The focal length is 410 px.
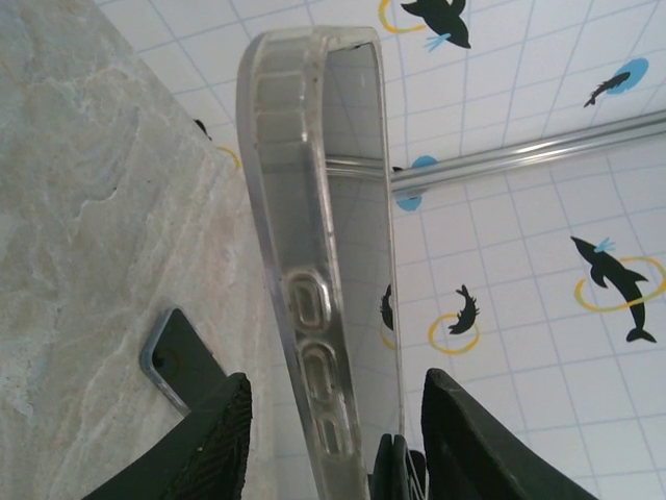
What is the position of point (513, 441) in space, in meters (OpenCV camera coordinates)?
(0.028, 0.029, 0.063)

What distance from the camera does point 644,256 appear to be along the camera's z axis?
63.8 centimetres

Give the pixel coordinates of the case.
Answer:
(312, 302)

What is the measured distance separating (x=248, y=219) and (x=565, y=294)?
0.526m

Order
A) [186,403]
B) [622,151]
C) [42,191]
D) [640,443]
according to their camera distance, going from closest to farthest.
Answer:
1. [42,191]
2. [186,403]
3. [640,443]
4. [622,151]

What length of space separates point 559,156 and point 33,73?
74.8cm

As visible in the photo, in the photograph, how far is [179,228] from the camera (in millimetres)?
461

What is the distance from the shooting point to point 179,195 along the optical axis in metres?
0.475

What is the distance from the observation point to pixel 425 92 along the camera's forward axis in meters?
0.583

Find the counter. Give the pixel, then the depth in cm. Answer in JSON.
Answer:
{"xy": [94, 208], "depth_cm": 33.8}

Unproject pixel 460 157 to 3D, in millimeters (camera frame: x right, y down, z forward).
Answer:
(234, -171, 739)

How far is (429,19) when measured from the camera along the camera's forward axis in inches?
18.67

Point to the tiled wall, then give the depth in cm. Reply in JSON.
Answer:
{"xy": [520, 208], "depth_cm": 71.1}

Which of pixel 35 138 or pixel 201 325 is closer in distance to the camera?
pixel 35 138

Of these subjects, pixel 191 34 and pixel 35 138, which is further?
pixel 191 34

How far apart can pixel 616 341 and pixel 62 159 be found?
2.405ft

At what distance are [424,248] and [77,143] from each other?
0.551 m

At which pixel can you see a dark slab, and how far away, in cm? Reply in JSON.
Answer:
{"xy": [177, 365], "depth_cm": 39.0}

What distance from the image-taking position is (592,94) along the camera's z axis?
0.621 metres

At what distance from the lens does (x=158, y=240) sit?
1.368 ft

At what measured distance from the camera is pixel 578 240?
0.671 metres
